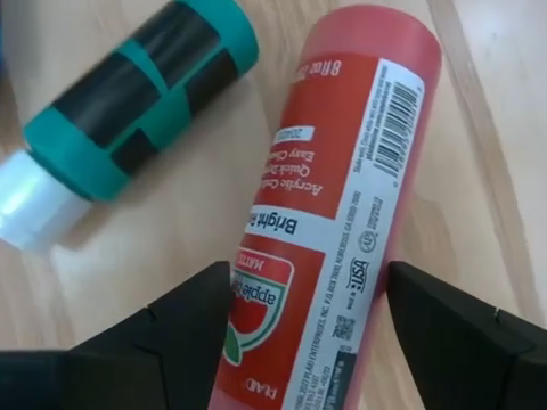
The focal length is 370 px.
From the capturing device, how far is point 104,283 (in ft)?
0.431

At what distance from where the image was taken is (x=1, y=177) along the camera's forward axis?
104 mm

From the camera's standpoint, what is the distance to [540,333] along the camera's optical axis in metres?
0.065

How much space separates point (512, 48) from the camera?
17.5cm

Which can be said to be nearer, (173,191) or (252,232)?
(252,232)

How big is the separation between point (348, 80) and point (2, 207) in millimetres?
102

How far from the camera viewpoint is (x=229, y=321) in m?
0.099

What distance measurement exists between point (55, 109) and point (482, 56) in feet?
0.588

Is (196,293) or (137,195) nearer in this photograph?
(196,293)

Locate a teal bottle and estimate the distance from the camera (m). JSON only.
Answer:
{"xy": [122, 114], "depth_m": 0.108}

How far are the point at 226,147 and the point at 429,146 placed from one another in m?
0.089

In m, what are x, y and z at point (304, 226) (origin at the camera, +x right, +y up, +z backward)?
(0.008, -0.005, -0.096)

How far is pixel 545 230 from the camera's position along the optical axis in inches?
6.66

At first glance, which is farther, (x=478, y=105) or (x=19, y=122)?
(x=478, y=105)

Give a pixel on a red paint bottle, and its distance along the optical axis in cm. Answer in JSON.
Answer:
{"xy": [337, 194], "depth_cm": 9.6}

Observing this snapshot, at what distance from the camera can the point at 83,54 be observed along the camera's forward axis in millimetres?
138

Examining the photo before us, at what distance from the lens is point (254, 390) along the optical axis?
0.091m

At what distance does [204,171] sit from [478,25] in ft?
0.482

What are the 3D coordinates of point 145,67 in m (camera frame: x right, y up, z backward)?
(-0.037, 0.040, -0.109)
